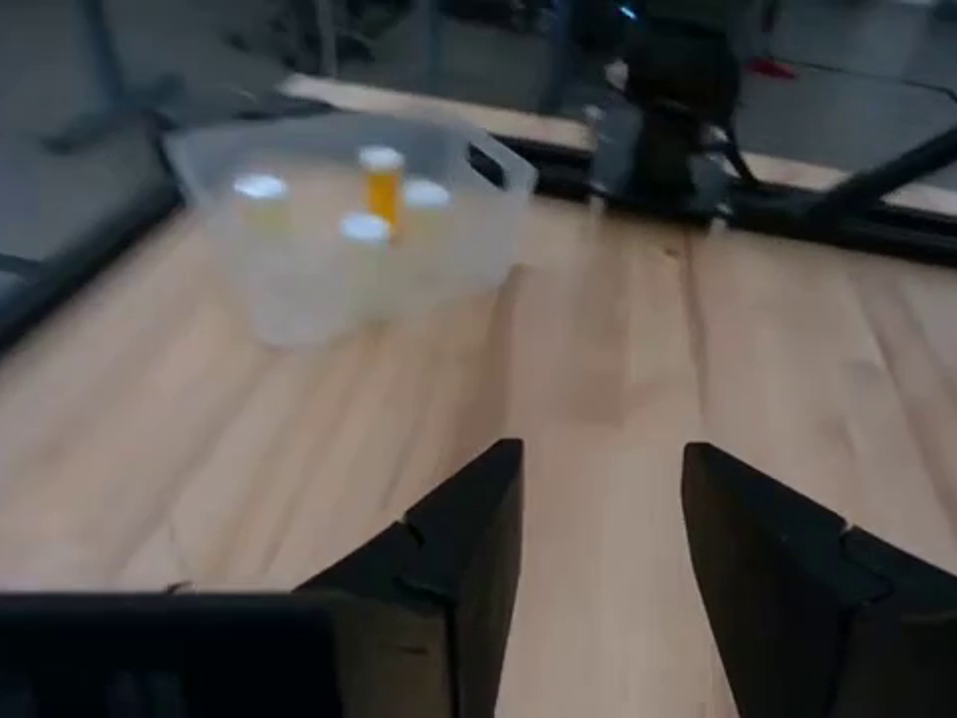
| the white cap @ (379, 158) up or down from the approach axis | up |
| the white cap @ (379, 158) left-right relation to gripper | left |
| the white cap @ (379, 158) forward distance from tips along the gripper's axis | 359 millimetres |
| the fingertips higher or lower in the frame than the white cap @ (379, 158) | lower |
